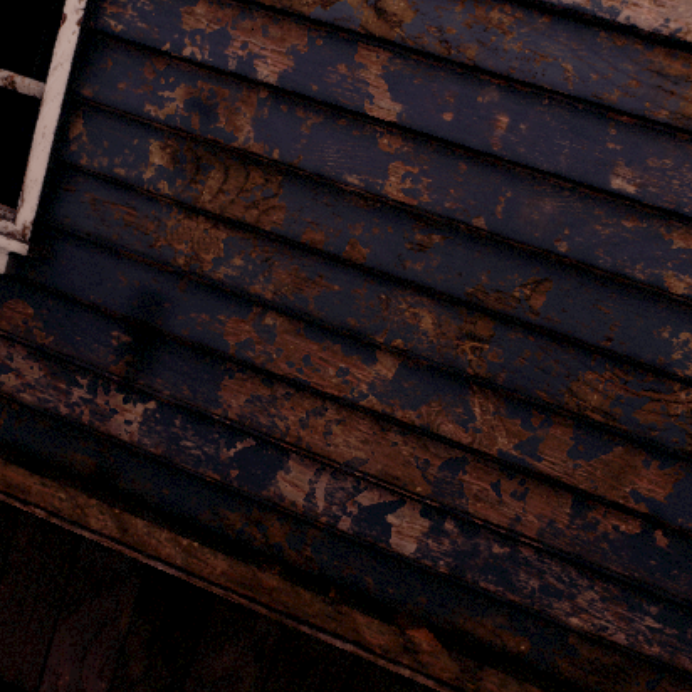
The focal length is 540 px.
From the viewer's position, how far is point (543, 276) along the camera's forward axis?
5.29 ft

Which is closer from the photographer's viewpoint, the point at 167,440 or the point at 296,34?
the point at 296,34

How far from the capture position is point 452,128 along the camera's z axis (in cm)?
159

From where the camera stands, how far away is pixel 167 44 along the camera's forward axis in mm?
1684

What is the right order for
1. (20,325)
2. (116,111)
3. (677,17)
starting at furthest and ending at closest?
(20,325) > (116,111) > (677,17)

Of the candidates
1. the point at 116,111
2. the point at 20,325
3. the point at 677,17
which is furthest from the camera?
the point at 20,325

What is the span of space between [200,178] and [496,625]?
68.4 inches

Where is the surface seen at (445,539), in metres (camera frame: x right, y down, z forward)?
(0.32, 0.63, 1.75)

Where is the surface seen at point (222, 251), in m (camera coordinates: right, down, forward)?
(-0.40, -0.31, 1.75)

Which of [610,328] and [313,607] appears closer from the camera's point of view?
[610,328]

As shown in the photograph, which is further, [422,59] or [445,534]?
[445,534]

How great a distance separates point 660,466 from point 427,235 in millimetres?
987

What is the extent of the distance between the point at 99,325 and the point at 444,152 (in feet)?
4.18

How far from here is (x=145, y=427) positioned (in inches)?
73.1

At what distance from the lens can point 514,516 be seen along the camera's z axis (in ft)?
5.58

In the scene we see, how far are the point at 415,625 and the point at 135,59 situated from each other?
2039 mm

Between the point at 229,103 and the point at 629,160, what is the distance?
1.21 meters

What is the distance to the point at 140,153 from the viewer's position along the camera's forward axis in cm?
175

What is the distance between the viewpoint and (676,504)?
163 cm

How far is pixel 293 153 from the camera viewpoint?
167 cm

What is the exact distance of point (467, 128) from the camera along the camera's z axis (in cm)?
159

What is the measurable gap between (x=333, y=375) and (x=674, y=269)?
3.43 ft

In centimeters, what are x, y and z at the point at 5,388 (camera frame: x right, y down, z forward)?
(-122, 15, 191)
